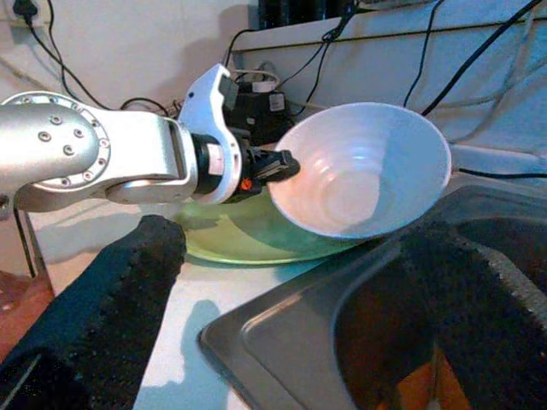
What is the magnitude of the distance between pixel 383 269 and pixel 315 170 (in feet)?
0.41

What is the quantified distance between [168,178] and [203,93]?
10.4 cm

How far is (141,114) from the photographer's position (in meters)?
0.23

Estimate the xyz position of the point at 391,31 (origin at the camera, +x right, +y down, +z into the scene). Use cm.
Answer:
(18.6, -26.7, 52.3)

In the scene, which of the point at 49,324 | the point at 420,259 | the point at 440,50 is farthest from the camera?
the point at 440,50

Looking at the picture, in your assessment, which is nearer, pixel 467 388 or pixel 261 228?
pixel 467 388

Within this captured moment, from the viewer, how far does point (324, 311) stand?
0.823ft

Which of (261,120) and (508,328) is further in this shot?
(261,120)

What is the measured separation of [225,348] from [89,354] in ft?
0.58

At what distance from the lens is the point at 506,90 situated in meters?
0.43

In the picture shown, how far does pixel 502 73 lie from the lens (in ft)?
1.38

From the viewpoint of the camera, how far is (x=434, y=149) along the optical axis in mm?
295

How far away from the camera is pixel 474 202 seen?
1.364ft

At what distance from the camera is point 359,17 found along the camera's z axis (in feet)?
1.83

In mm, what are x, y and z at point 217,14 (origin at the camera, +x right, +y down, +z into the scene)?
(-131, -468, 839)

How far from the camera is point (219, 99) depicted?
0.964ft

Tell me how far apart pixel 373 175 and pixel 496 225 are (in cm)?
16.6

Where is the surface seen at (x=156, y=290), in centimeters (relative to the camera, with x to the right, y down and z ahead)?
(-2.6, 2.0, 8.0)

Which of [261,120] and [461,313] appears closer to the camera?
[461,313]

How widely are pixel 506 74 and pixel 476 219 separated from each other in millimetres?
191

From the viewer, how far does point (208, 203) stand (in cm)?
29.2

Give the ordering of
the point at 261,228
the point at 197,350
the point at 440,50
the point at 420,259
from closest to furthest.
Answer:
the point at 420,259 → the point at 197,350 → the point at 261,228 → the point at 440,50

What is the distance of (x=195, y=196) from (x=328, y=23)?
0.49 m
